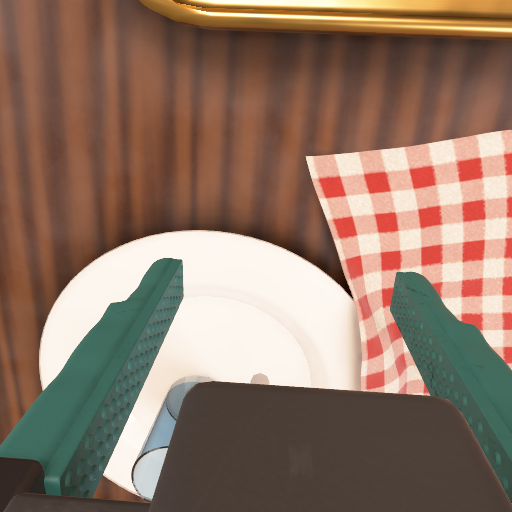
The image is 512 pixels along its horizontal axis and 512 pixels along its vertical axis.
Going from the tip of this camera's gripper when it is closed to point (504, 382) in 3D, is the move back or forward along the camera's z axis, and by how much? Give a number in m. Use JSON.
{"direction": "back", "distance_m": 0.066}

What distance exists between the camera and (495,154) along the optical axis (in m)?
0.263

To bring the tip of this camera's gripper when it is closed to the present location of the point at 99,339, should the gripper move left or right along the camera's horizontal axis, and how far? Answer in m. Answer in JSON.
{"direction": "left", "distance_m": 0.053}

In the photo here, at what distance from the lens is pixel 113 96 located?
0.265 meters

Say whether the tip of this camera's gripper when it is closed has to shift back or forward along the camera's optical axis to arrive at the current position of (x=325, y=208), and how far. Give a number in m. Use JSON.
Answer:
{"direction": "forward", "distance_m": 0.110}

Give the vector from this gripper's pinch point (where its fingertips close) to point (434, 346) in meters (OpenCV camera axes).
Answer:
(0.038, 0.014, -0.046)

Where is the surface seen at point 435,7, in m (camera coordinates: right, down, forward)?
(0.095, -0.131, 0.228)

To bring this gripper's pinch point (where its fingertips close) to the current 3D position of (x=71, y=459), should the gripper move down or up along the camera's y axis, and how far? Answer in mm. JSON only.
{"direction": "down", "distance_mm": 26}

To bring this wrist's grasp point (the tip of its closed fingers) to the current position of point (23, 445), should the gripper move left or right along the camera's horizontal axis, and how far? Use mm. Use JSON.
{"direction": "left", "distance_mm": 55}

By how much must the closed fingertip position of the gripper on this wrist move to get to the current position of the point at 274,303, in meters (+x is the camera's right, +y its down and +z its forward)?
(0.001, 0.022, 0.128)

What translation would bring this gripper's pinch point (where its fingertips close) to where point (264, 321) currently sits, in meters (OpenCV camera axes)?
(-0.006, 0.036, 0.145)

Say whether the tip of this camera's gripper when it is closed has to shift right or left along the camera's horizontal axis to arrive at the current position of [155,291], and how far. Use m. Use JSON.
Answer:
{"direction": "left", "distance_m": 0.045}

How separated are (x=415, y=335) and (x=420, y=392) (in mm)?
227

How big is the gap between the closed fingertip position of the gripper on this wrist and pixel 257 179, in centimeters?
12.7

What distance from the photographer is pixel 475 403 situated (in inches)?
3.79

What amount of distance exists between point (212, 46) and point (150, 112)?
0.178ft

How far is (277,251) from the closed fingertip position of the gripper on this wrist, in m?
0.111

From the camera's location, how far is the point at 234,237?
276 millimetres

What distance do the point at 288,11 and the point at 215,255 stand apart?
146 mm

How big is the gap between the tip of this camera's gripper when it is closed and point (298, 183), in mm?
126
